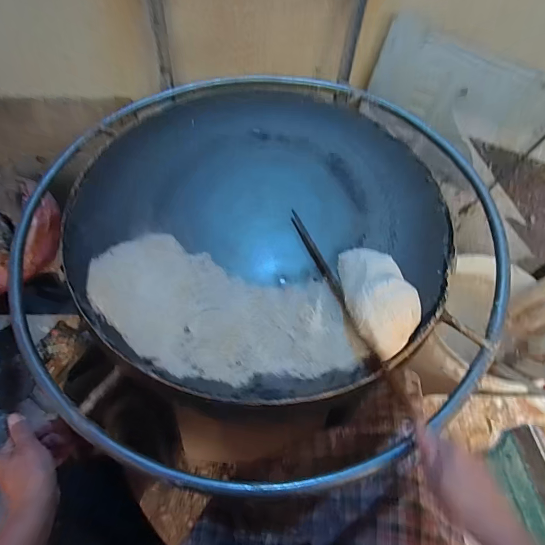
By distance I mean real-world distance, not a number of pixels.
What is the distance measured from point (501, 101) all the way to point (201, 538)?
100.8cm

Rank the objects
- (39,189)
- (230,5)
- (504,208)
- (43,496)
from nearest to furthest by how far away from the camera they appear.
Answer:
(43,496) < (39,189) < (230,5) < (504,208)

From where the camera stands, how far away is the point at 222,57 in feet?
2.845

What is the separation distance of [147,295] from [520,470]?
0.658m

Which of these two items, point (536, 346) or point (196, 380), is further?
point (536, 346)

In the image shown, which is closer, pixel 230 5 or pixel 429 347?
pixel 429 347

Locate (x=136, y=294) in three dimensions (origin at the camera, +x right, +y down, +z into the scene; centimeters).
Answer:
(-19.7, 3.2, 49.0)

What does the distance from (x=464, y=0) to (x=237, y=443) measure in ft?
4.905

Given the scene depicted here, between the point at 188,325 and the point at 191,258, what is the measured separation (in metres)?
0.109

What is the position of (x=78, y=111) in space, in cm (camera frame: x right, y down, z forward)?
(-53.1, -43.8, 92.8)

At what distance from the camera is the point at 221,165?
2.053 ft

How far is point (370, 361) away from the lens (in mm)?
470

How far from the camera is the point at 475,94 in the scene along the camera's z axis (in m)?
0.805

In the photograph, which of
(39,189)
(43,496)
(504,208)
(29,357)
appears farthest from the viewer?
(504,208)

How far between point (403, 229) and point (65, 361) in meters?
0.651

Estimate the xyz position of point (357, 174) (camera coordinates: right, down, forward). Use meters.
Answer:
(0.153, -0.178, 0.644)

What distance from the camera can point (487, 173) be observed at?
2.810 feet

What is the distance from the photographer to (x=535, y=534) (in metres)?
0.531

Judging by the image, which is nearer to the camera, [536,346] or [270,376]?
[270,376]

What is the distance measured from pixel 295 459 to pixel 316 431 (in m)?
0.056

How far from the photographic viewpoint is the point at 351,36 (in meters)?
0.806

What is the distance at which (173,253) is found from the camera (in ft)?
1.725

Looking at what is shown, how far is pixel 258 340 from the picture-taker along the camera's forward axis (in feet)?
1.545
